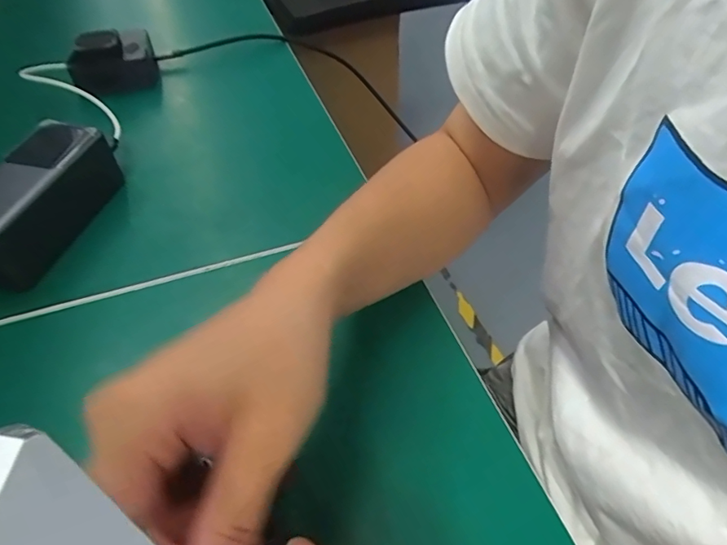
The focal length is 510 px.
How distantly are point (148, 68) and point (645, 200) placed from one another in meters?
0.521

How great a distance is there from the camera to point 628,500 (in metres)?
0.280

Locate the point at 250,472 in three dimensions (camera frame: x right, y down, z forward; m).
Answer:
(-0.039, 0.069, 0.174)

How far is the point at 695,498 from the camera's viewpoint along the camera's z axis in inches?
9.63

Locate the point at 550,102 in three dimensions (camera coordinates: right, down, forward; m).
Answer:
(0.102, -0.093, 0.277)

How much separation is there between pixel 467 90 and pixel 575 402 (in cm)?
22.4

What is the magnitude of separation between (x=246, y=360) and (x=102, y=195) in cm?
28.2

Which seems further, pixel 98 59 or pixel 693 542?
pixel 98 59

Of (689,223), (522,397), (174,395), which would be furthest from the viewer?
(522,397)

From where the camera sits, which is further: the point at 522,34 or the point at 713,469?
the point at 522,34

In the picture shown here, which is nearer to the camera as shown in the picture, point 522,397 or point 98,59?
point 522,397

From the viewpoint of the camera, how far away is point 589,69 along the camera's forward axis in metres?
0.242

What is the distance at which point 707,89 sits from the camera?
186mm

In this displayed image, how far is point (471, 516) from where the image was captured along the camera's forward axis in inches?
10.40

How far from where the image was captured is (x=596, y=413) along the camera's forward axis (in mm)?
336

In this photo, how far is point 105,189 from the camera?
399 mm

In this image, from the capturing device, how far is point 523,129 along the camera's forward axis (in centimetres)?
30.0

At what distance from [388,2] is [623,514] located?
1029 millimetres

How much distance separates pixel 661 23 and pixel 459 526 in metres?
0.246

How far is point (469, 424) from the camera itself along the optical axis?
0.956 feet

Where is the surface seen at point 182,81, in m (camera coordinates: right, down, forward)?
(-0.211, -0.224, 0.590)

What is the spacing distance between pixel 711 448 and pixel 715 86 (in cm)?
15.2

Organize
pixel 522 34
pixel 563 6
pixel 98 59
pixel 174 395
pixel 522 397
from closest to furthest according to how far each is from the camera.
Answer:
pixel 174 395 < pixel 563 6 < pixel 522 34 < pixel 522 397 < pixel 98 59
